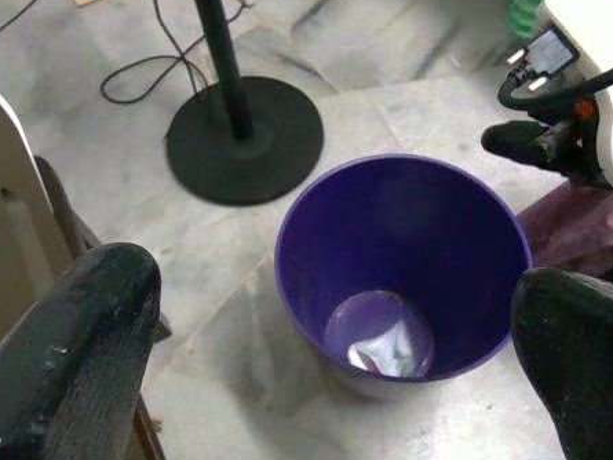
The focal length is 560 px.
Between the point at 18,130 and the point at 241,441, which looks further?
the point at 241,441

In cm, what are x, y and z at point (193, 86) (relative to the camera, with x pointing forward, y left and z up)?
(108.8, 21.8, 27.6)

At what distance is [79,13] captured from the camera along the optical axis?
1194 mm

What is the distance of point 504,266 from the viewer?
640 millimetres

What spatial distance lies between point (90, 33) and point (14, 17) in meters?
0.180

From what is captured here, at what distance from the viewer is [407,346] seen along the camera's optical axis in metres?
0.833

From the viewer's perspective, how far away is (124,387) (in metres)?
0.084

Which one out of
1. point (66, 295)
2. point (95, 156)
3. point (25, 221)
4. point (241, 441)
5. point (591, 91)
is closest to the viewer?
point (66, 295)

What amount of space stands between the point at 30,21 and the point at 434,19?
841 mm

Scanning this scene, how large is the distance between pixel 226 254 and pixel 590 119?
0.696 meters

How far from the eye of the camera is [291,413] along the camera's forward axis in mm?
809

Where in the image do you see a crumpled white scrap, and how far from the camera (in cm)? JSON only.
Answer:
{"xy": [386, 350], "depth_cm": 83.2}

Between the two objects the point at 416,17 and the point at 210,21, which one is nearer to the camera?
the point at 210,21

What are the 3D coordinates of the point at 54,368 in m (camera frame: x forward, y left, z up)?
(0.062, 0.028, -0.015)

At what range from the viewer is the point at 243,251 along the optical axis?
3.036ft

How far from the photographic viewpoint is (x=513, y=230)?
62.1cm

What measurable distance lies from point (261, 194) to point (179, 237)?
0.154 metres

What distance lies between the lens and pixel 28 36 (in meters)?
1.163
